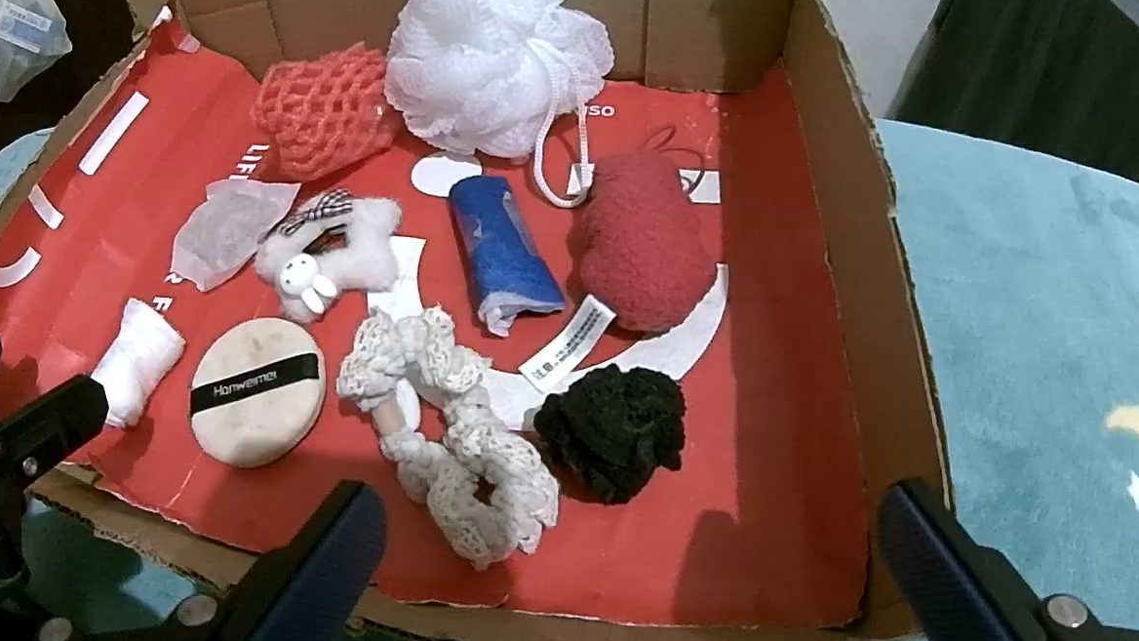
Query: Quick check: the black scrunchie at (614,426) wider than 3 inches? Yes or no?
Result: no
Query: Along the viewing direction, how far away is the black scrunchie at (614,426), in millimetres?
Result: 148 millimetres
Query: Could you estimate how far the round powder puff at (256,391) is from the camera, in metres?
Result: 0.169 metres
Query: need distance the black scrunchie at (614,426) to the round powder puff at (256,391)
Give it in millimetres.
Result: 121 millimetres
